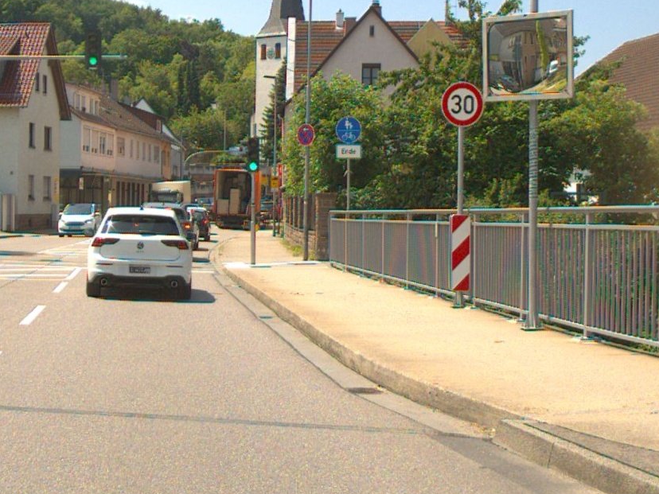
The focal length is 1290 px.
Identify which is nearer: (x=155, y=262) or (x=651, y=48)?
(x=155, y=262)

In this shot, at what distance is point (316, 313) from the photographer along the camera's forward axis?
16.8 metres

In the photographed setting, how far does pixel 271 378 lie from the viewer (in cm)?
1131

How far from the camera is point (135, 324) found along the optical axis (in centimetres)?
1624

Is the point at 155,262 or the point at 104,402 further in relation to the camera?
the point at 155,262

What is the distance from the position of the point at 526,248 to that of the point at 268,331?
3.24m

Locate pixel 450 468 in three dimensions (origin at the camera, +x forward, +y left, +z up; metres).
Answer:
(7.54, -0.69, -1.21)

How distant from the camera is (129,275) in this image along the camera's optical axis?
20.2 meters

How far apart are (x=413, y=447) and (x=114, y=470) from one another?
6.33ft

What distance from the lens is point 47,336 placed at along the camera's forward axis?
47.1 feet

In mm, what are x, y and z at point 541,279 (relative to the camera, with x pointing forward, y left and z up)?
(15159, -2431, -357)

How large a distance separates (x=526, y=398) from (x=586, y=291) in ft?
14.9

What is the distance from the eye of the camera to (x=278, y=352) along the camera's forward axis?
1344 cm

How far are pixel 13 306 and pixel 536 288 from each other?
7.73 meters

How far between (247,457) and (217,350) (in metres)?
5.80

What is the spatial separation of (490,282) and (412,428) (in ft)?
28.5

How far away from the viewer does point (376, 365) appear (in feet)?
38.0

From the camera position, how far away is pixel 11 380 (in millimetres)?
10795

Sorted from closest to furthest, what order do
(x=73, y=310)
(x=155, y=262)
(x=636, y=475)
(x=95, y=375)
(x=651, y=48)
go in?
(x=636, y=475) → (x=95, y=375) → (x=73, y=310) → (x=155, y=262) → (x=651, y=48)

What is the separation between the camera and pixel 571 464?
7.64 m

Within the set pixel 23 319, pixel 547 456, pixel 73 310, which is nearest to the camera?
pixel 547 456

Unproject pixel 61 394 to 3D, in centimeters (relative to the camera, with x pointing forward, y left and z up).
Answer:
(1002, 210, -111)

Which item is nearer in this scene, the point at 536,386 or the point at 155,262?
the point at 536,386
